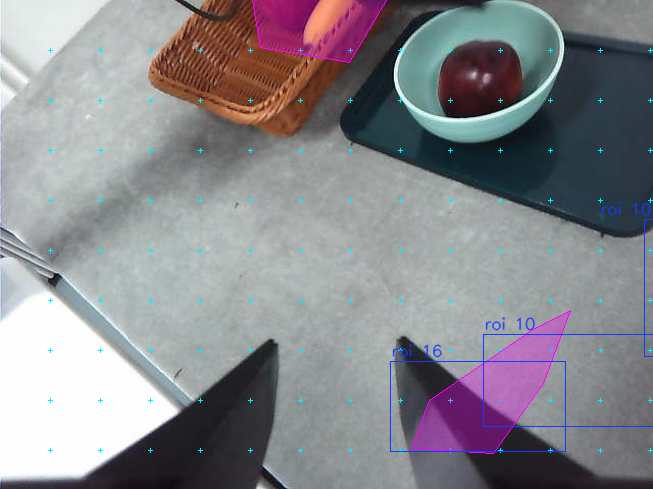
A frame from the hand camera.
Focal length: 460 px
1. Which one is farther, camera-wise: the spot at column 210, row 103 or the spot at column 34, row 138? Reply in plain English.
The spot at column 34, row 138 is the more distant one.
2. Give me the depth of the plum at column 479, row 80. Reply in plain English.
32.9 centimetres from the camera.
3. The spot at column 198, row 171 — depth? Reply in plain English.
Its depth is about 46.9 centimetres.
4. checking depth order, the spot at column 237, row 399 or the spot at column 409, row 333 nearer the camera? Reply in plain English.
The spot at column 237, row 399 is in front.
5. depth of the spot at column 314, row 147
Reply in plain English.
I'd say 43.2 centimetres.
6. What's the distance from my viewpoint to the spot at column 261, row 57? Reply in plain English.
The spot at column 261, row 57 sits about 50.7 centimetres away.
